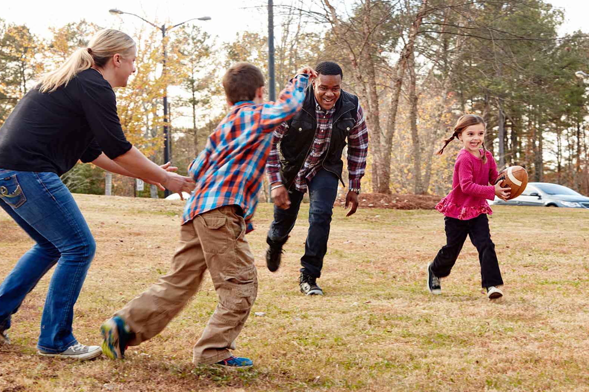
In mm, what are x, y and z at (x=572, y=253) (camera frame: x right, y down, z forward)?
(4015, 834, 9269)

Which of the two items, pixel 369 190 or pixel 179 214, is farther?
pixel 369 190

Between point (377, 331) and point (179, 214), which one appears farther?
point (179, 214)

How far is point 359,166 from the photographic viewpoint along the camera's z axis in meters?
6.21

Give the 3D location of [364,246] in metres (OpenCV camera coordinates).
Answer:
(1.12, 0.82, 10.38)

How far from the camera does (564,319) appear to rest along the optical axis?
498cm

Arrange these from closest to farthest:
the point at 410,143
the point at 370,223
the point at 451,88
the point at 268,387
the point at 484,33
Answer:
the point at 268,387, the point at 370,223, the point at 484,33, the point at 451,88, the point at 410,143

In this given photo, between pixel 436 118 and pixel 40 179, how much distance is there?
31042 mm

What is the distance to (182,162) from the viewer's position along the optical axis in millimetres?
47826

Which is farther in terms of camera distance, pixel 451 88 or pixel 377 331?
pixel 451 88

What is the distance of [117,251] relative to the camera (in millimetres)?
9191

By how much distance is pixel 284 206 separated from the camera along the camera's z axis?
18.1ft

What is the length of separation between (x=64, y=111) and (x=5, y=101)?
41.5m

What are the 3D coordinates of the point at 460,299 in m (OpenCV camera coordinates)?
(1.54, 0.96, 5.96)

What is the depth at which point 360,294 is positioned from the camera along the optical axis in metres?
6.23

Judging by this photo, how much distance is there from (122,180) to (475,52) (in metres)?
28.3

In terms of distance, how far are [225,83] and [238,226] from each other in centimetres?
82

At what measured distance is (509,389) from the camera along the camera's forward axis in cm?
334

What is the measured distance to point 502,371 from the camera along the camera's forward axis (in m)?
3.67

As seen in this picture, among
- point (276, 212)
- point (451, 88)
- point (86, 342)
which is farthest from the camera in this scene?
point (451, 88)

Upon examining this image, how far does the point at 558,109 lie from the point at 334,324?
3708 centimetres

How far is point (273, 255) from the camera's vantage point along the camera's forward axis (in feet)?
21.3

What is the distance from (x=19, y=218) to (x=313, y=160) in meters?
2.87
